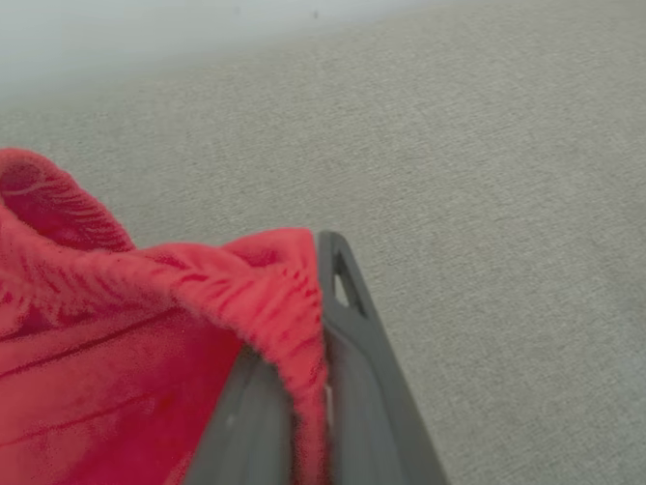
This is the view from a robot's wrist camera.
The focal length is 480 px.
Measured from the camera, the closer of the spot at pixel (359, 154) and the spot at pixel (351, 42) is the spot at pixel (359, 154).
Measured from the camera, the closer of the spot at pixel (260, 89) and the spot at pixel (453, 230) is the spot at pixel (453, 230).
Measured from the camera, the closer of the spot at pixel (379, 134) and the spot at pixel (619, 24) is the spot at pixel (379, 134).
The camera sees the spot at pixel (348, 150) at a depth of 298 mm.
